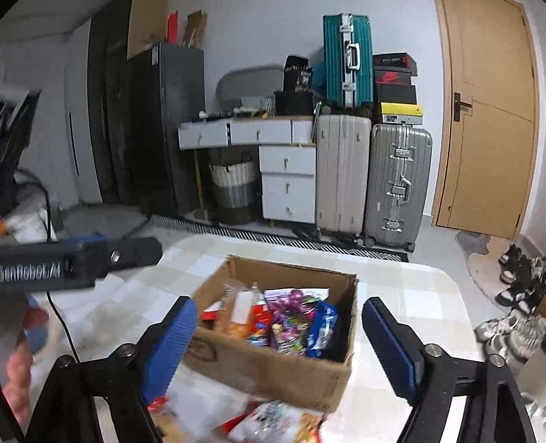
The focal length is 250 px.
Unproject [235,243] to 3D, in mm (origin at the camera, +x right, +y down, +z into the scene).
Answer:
(-105, 61, 678)

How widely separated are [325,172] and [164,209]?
1.547 meters

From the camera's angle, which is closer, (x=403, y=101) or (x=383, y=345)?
(x=383, y=345)

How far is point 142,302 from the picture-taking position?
0.457 metres

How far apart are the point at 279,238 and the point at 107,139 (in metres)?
2.311

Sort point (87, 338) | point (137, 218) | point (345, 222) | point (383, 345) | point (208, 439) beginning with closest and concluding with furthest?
point (383, 345) → point (208, 439) → point (87, 338) → point (345, 222) → point (137, 218)

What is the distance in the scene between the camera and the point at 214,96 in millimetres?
2175

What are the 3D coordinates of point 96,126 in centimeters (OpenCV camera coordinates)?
(-216.9, -120.1, 227.7)

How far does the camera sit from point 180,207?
2.216 meters

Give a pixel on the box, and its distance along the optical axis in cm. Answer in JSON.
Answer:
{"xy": [268, 368], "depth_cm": 23.5}

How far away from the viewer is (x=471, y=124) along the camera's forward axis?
1.505 metres

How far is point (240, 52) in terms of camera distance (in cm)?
191.7

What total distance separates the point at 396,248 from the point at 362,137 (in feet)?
2.833

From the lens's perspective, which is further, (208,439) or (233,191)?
(233,191)

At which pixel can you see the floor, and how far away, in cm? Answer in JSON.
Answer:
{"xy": [450, 251], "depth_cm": 162.8}

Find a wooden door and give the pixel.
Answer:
[485, 112]

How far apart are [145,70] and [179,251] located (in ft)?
6.498

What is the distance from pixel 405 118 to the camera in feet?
4.496

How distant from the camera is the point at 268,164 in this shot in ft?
5.852

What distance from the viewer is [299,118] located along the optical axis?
1.553m
